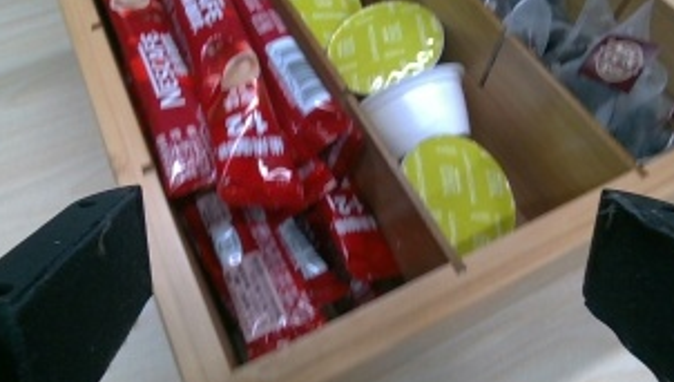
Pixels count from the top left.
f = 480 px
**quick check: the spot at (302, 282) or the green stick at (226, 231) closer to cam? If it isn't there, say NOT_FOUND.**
NOT_FOUND

